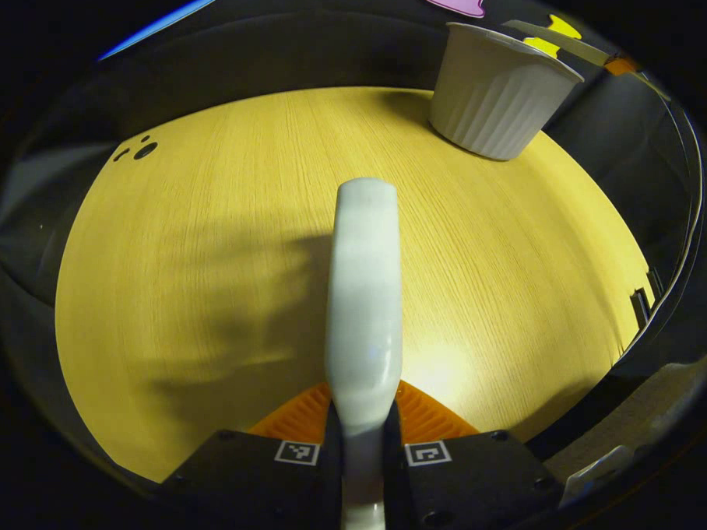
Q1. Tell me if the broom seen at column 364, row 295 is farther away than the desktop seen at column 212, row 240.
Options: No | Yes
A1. No

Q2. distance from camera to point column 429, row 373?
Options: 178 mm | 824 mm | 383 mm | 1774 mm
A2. 178 mm

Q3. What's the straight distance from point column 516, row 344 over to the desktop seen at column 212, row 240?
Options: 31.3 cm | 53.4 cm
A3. 31.3 cm

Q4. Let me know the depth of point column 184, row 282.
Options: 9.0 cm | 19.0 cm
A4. 19.0 cm

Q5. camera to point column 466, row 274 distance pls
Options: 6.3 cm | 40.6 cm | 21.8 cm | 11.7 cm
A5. 21.8 cm

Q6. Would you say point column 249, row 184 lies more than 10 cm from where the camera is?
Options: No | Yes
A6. Yes

